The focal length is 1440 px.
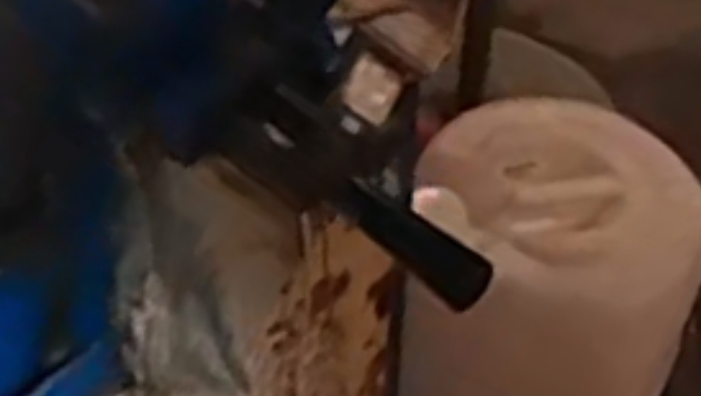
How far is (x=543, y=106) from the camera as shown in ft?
5.079

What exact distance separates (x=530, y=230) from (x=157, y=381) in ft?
1.949

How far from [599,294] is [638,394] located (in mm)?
131

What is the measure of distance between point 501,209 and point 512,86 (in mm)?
567

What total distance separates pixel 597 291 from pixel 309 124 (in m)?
0.732

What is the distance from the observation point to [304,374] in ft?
3.758

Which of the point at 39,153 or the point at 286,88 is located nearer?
the point at 286,88

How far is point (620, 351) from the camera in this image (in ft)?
4.599

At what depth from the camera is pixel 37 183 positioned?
0.909m

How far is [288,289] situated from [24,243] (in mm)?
207

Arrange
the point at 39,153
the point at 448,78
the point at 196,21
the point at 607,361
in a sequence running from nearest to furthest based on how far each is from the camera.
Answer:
the point at 196,21 < the point at 39,153 < the point at 607,361 < the point at 448,78

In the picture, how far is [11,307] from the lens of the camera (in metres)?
0.983

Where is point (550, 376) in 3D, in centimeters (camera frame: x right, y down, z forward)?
(20.0, 17.8, 144.5)

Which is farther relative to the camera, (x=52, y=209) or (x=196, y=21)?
(x=52, y=209)

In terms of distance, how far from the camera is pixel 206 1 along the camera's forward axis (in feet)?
2.154

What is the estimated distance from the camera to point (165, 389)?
3.079ft

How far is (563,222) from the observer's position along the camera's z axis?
144.1cm

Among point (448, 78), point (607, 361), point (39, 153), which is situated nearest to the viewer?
point (39, 153)

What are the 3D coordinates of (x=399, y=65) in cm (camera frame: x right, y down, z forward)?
(3.5, -9.5, 102.9)

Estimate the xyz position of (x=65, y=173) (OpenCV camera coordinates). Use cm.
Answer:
(-17.4, -1.5, 89.5)

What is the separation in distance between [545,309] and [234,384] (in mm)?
503

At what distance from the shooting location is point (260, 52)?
65.7 centimetres

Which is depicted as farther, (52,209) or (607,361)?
(607,361)
